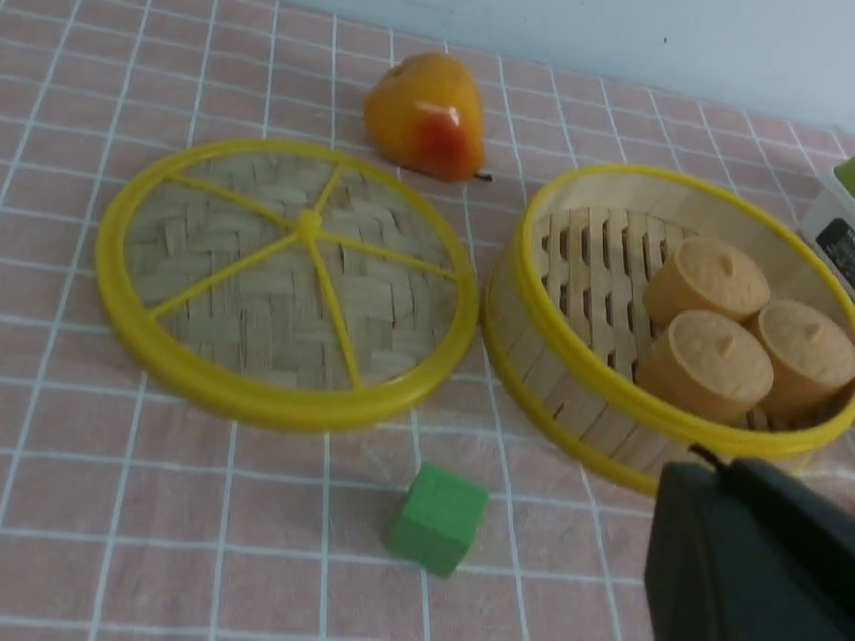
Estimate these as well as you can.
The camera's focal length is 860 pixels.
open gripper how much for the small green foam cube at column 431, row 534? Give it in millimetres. About 36 mm.
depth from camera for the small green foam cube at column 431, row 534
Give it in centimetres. About 40.3 cm.
